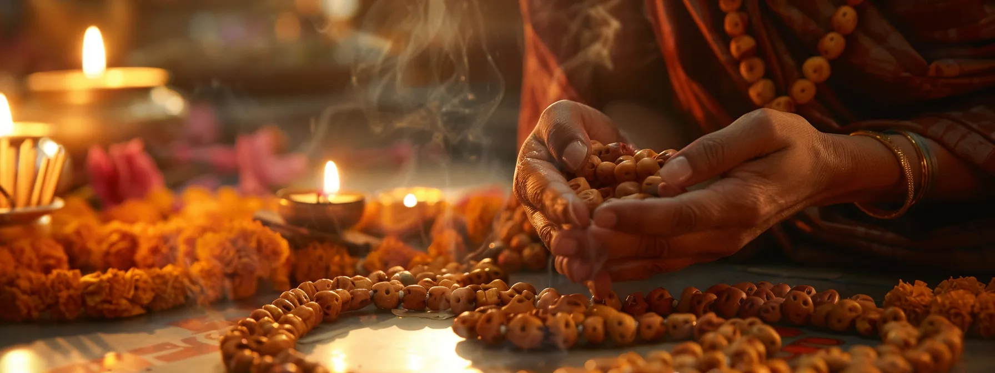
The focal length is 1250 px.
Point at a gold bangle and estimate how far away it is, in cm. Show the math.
Position in the image: (904, 172)
Opposite edges: (885, 135), (895, 217)
Span in the image = √((895 - 885)² + (217 - 135)²) = 83 px
Actual span ≈ 5.3 cm
Distance from the camera = focal length × actual span / span in the image = 1250 × 5.3 / 83 = 79.8 cm
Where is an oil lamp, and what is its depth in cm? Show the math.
Position in the image: (321, 205)
Opposite edges: (279, 206), (365, 203)
Span in the image = √((365 - 279)² + (206 - 203)²) = 86 px
Actual span ≈ 6.0 cm
Distance from the camera = focal length × actual span / span in the image = 1250 × 6.0 / 86 = 87.2 cm
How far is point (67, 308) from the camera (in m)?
0.79
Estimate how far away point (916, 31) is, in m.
0.84
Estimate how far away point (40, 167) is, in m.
0.87
